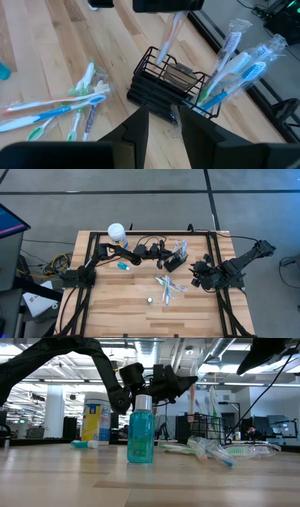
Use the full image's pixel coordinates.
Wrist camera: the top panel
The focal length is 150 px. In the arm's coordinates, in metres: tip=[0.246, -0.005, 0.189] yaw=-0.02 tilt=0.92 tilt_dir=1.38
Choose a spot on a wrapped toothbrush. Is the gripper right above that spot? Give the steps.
Wrapped toothbrush: at (167, 34)
Spot straight below the gripper: (132, 151)
Gap right in the image ≈ 0.021 m
Gap up in the image ≈ 0.123 m
Image right, in the arm's axes = (cos(yaw), sin(yaw)) = (cos(-0.02), sin(-0.02)) = (1.000, -0.020)
Image up, in the arm's axes = (-sin(yaw), cos(yaw)) = (0.020, 1.000)
Move = gap right * image right + gap up * image up = 0.021 * (1.000, -0.020) + 0.123 * (0.020, 1.000) = (0.023, 0.123) m
Goal = tip + move = (0.246, -0.005) + (0.023, 0.123) = (0.269, 0.118) m
Distance to move = sqrt(0.023^2 + 0.123^2) = 0.125 m
Lined up (within 0.02 m)? 0.125 >= 0.02, so no
